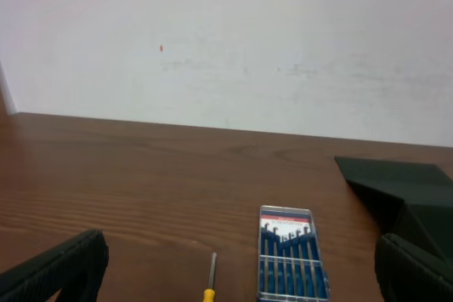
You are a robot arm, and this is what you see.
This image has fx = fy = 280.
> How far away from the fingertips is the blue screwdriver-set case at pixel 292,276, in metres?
Approx. 0.215 m.
